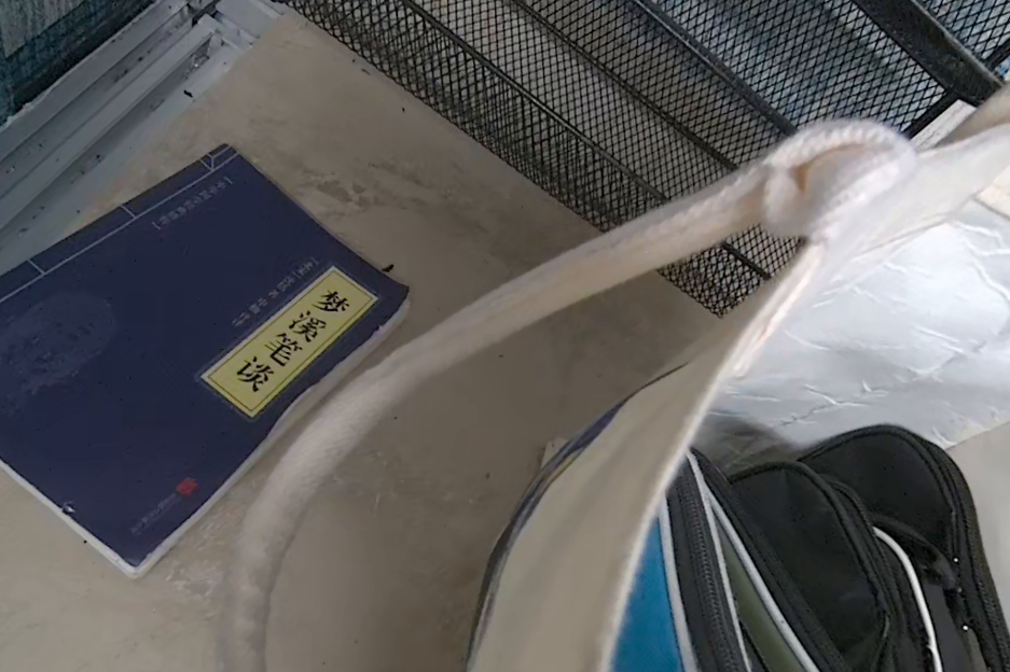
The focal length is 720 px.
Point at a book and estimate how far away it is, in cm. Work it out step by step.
Location: (126, 365)
Edge pixels: (4, 466), (283, 193)
Apparent size = √((283 − 4)² + (466 − 193)²) = 390 px
Physical size ≈ 18.9 cm
Depth = focal length × physical size ÷ apparent size = 720 × 18.9 ÷ 390 = 34.9 cm
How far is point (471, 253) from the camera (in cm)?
46.4
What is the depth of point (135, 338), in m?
0.34
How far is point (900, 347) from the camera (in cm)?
25.4
